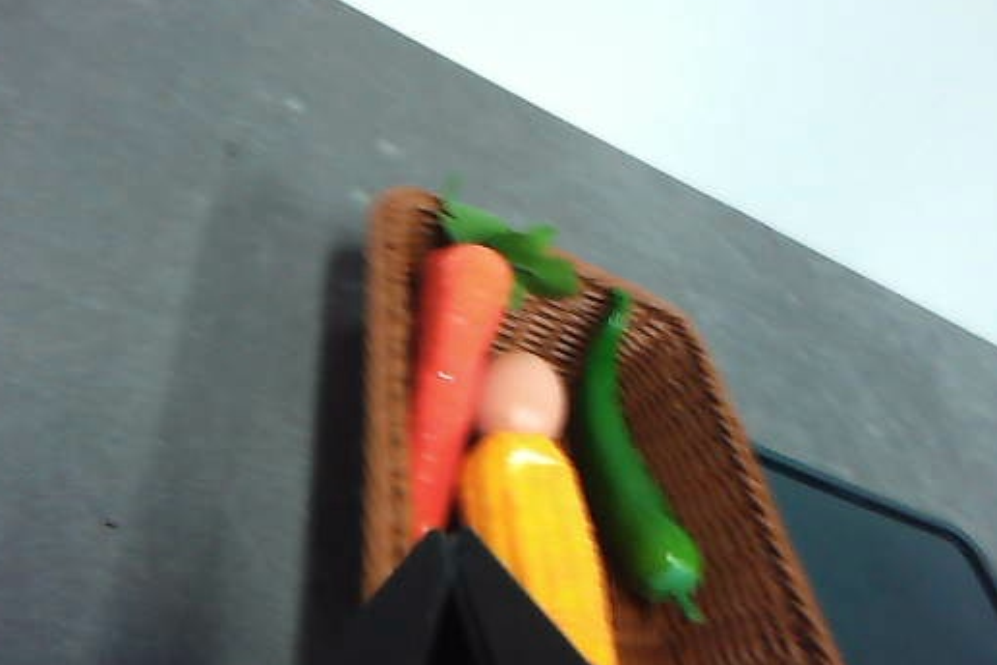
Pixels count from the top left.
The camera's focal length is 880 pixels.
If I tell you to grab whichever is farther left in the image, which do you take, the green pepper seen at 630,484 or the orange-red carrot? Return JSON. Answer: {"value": "the orange-red carrot"}
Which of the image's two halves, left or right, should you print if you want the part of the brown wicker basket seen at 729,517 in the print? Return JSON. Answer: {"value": "right"}
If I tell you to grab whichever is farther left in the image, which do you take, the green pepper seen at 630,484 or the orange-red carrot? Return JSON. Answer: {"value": "the orange-red carrot"}
